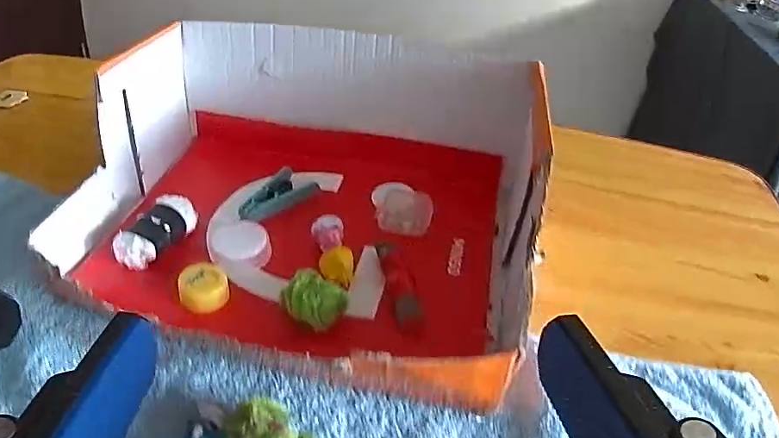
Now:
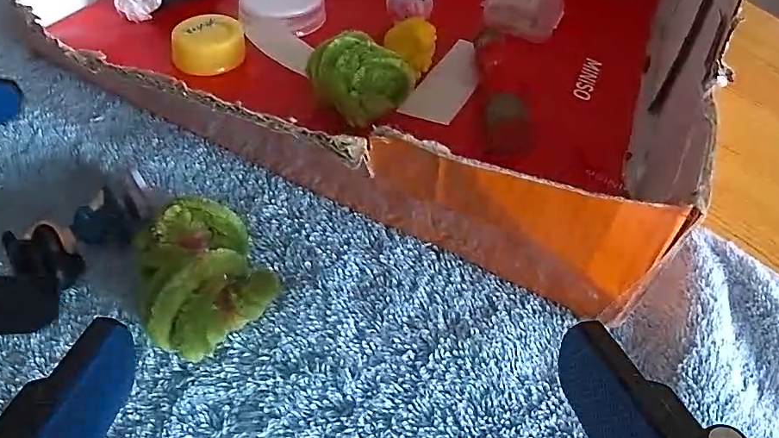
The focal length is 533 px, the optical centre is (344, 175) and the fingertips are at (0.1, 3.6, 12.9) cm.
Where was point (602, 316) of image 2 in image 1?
[488, 409]
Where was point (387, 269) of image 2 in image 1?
[361, 413]
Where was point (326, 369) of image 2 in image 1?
out of view
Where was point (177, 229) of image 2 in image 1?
[263, 420]
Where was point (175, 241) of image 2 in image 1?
[265, 427]
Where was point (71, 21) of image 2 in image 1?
[82, 270]
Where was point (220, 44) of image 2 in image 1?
[214, 290]
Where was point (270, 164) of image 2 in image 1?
[272, 364]
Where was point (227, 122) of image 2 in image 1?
[239, 350]
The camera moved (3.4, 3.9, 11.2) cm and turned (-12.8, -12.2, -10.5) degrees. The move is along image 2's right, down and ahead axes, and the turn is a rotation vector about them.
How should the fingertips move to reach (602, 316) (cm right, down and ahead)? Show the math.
Same point in image 1: (488, 409)
Lens distortion: too large to triangulate
Depth by eye ≈ 13.2 cm
Right of the camera ≈ 7.2 cm
Down from the camera ≈ 3.9 cm
Offset = (right, down, depth) - fingertips = (7.2, 3.9, 13.2) - (0.1, 3.6, 12.9) = (7.1, 0.3, 0.3) cm
Between the fingers? no
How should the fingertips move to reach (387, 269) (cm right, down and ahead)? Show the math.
Same point in image 1: (361, 413)
Lens distortion: too large to triangulate
Depth by eye ≈ 15.4 cm
Right of the camera = (x - centre x) × depth / focal length = (387 - 344) × 15.4 / 533 = 1.2 cm
Down from the camera = (y - centre y) × depth / focal length = (269 - 175) × 15.4 / 533 = 2.7 cm
Offset = (right, down, depth) - fingertips = (1.2, 2.7, 15.4) - (0.1, 3.6, 12.9) = (1.1, -0.9, 2.5) cm
Between the fingers? no
